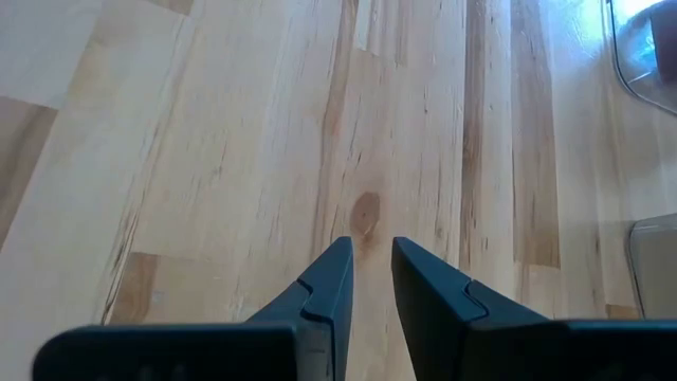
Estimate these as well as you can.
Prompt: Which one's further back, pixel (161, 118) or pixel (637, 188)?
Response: Farther: pixel (637, 188)

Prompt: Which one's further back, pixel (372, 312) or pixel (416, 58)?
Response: Farther: pixel (416, 58)

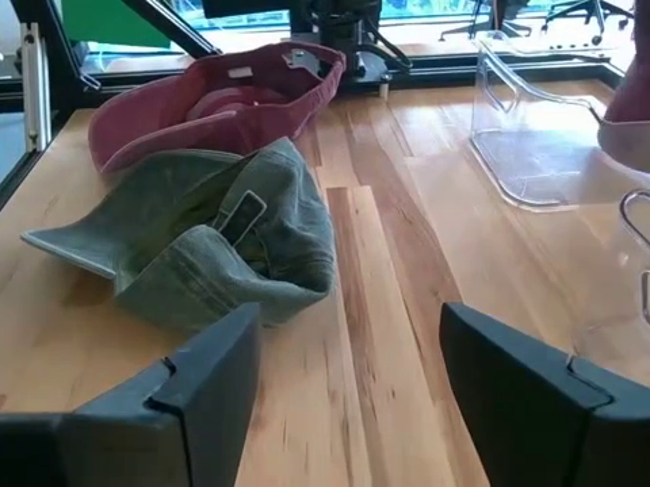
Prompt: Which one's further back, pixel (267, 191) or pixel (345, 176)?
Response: Farther: pixel (345, 176)

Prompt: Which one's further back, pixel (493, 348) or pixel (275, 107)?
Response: Farther: pixel (275, 107)

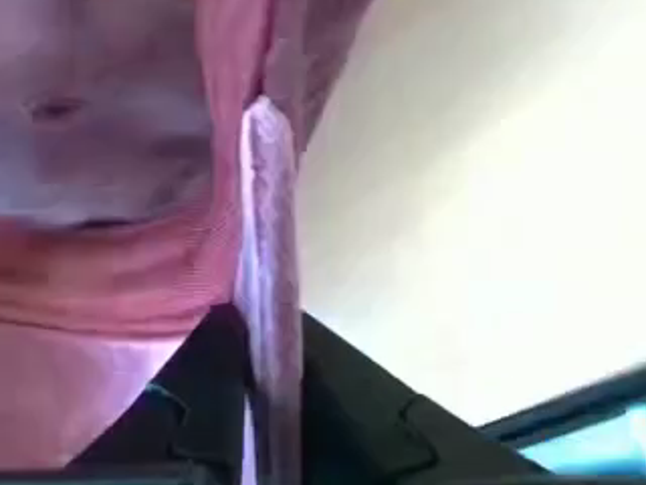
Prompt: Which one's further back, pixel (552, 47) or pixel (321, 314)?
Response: Farther: pixel (321, 314)

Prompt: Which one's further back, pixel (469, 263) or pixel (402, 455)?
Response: Farther: pixel (469, 263)

